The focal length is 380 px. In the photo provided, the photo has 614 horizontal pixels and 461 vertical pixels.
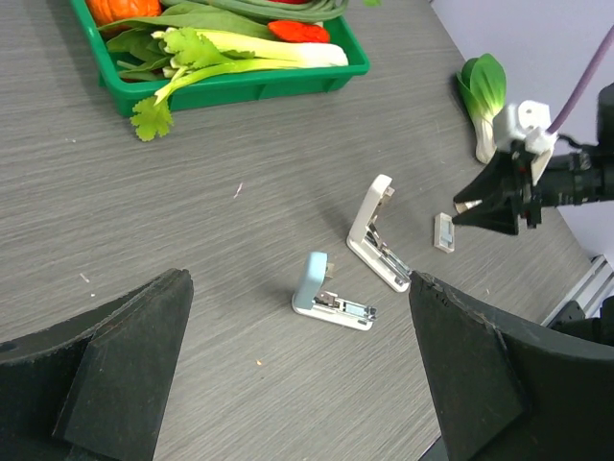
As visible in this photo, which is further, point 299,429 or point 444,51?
point 444,51

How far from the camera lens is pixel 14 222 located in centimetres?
33.0

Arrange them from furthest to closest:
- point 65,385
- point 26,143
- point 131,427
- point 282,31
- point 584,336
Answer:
1. point 584,336
2. point 282,31
3. point 26,143
4. point 131,427
5. point 65,385

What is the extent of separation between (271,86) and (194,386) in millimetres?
366

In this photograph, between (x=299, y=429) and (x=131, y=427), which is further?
(x=299, y=429)

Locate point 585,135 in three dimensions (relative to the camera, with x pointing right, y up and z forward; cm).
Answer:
(56.7, 19.7, 76.0)

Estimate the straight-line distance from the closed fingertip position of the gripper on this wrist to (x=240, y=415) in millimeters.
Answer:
267

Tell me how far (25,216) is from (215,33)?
0.26 metres

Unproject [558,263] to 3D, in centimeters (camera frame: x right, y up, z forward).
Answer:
(48.5, -6.0, 72.0)

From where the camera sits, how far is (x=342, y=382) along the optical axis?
419 mm

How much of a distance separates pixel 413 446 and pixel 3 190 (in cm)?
49.6

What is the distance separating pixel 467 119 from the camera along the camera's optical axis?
0.76m

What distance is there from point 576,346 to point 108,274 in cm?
36.5

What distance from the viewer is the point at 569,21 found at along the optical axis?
727mm

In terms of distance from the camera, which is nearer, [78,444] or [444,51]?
[78,444]

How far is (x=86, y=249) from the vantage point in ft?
1.14

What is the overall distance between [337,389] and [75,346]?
37.9cm

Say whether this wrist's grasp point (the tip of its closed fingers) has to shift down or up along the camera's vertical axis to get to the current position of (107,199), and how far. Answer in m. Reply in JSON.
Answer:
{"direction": "up", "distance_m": 0.051}

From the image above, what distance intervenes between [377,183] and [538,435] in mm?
347

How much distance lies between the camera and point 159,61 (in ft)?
1.25

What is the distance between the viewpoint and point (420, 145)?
650 millimetres

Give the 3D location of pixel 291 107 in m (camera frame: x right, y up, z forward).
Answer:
(-0.024, 0.179, 0.538)

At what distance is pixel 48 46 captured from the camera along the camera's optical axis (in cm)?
40.4

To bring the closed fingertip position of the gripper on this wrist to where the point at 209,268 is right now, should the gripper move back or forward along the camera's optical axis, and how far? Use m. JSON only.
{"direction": "forward", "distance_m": 0.248}

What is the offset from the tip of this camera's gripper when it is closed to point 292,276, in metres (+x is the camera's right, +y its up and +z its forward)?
(-0.015, -0.032, 0.290)

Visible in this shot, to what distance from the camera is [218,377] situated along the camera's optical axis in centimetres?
36.1

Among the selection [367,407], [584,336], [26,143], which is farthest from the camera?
[584,336]
